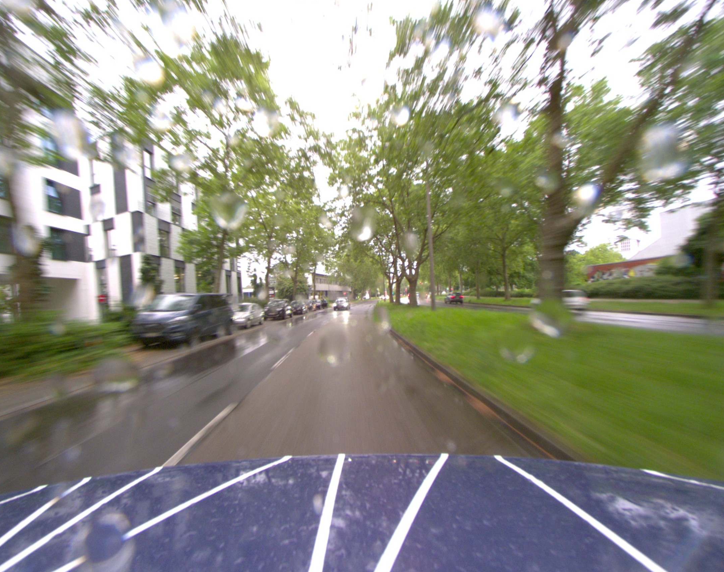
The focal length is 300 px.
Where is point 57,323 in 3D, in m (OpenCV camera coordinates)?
(-8.47, 1.03, 7.83)

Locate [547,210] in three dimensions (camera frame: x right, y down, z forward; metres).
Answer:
(4.35, -1.76, 7.65)

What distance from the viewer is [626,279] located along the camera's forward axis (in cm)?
3068

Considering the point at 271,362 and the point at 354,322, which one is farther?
the point at 354,322

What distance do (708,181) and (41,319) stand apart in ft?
91.5

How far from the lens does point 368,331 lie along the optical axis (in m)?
12.5

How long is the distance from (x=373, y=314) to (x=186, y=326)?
48.7 feet

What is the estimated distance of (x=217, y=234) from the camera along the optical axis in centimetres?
1854

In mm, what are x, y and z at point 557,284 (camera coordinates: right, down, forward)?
(4531, -1, 7500)

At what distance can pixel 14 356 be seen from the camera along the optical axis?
19.5 feet

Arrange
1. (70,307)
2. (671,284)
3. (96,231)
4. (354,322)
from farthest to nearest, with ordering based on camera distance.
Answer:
1. (96,231)
2. (671,284)
3. (70,307)
4. (354,322)

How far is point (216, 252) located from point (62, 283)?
11075mm

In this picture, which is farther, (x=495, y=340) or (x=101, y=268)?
(x=101, y=268)

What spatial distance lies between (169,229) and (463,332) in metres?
32.4

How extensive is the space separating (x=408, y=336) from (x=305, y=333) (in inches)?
249

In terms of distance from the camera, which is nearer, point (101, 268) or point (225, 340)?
point (225, 340)

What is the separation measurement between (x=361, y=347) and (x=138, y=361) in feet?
21.8

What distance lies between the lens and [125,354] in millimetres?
9530

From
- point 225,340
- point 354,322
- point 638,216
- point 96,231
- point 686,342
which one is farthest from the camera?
point 96,231

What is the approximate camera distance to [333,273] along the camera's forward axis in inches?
3064

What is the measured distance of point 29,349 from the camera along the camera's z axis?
6415 mm

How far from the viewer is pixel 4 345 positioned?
241 inches

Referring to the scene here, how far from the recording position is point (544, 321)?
764 centimetres
